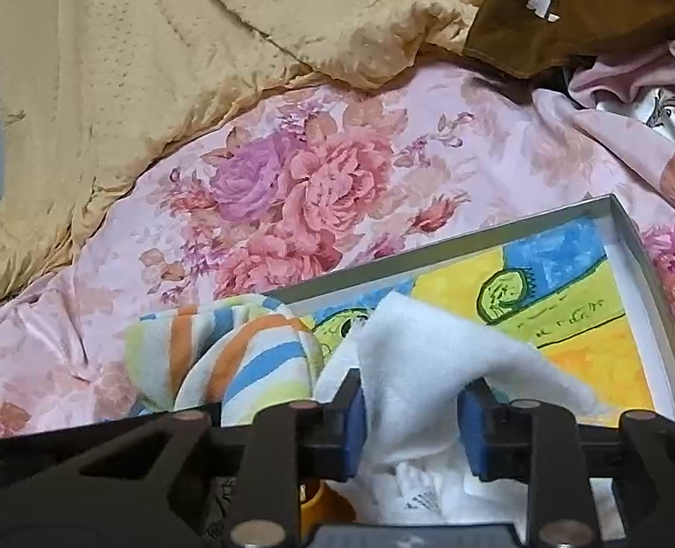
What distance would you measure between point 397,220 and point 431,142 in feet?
0.367

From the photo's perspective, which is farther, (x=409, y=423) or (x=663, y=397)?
(x=663, y=397)

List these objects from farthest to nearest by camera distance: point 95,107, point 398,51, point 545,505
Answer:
point 95,107
point 398,51
point 545,505

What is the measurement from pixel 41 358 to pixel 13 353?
0.035 meters

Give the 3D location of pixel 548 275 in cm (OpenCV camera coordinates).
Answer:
(13.3, 0.1, 31.4)

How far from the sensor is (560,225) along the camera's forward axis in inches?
12.84

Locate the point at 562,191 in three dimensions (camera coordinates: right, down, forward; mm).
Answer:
(175, -65, 381)

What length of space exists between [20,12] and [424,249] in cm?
116.7

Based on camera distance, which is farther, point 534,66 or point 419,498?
point 534,66

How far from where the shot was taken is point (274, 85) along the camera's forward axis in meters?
0.687

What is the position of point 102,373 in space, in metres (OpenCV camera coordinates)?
(-0.205, 0.086, 0.417)

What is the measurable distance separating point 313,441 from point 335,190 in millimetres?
491

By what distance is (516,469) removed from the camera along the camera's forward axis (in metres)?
0.092

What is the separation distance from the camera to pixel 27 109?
0.964 m

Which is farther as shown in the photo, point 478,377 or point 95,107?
point 95,107

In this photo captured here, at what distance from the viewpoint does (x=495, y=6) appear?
498mm

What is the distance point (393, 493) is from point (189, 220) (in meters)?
0.550

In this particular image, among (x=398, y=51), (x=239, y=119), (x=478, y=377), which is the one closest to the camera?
(x=478, y=377)

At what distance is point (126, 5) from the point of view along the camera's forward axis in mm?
807

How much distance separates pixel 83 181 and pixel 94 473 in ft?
2.723

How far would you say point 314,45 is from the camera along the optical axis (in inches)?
25.06

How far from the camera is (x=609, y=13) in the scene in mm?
364

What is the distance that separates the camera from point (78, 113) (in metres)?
0.865
